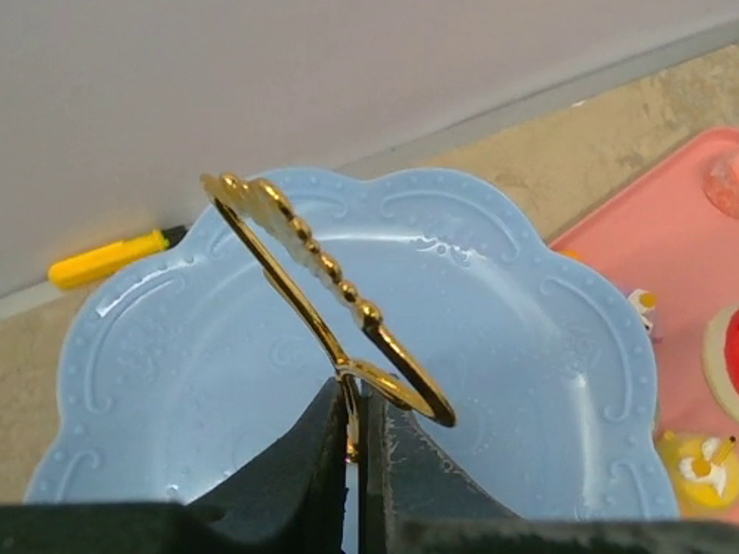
Comparing how far point column 111, row 146 and point column 45, row 86 are from the camera, the farther is point column 111, row 146.
Relative to the camera, point column 453, row 61 sits at a depth of 47.8 centimetres.
Along the optical axis, point column 708, row 18 is offset behind point column 556, row 448 by 42.2 centimetres.
